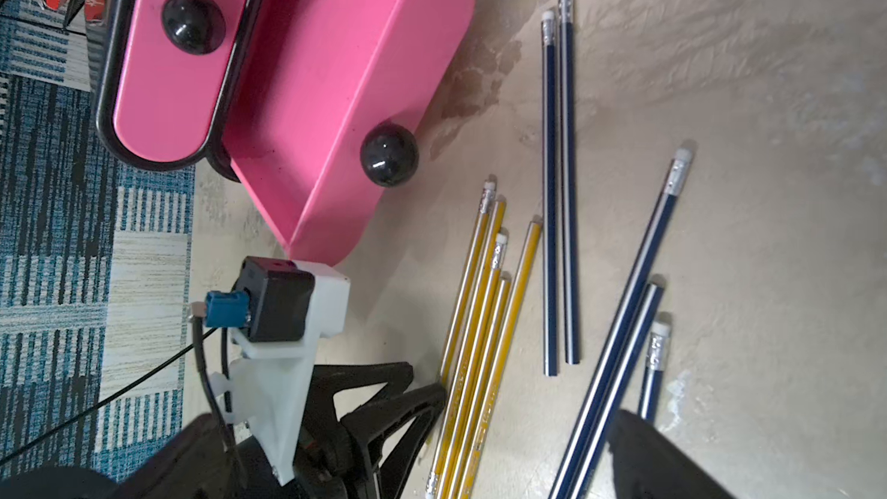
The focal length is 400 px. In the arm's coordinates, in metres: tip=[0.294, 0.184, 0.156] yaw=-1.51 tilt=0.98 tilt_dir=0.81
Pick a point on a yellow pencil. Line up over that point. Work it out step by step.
Yellow pencil: pixel (464, 487)
Where the gripper would land: (629, 369)
Offset right in the image ≈ -0.103 m
Offset up in the image ≈ -0.077 m
Image right, in the arm's axes = (cos(yaw), sin(yaw)) = (cos(-1.51), sin(-1.51)) = (0.061, -0.998)
Image up, in the arm's axes = (-sin(yaw), cos(yaw)) = (0.998, 0.061)
Move = offset right × image right + offset up × image up = -0.103 × (0.061, -0.998) + (-0.077) × (0.998, 0.061) = (-0.083, 0.098) m
New position = tip + move = (0.294, 0.184) + (-0.083, 0.098) = (0.211, 0.282) m
Length of the move = √((-0.083)² + 0.098²) = 0.128 m
Lined up before the move (within 0.02 m)? 0.128 ≥ 0.02, so no
